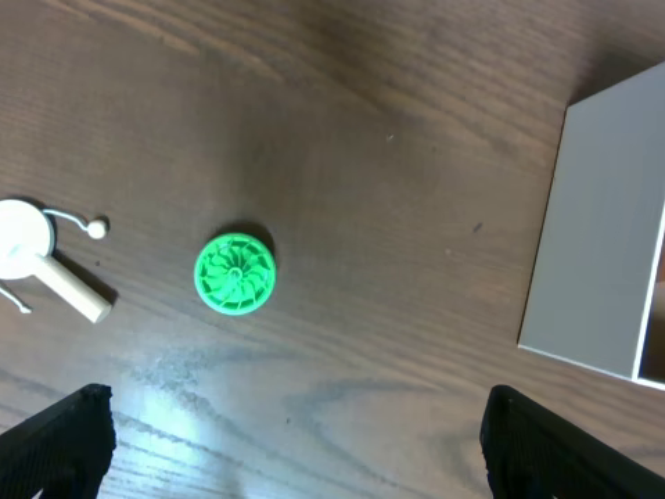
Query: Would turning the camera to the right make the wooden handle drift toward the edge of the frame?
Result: Yes.
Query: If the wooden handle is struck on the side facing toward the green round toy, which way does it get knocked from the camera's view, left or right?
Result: Left.
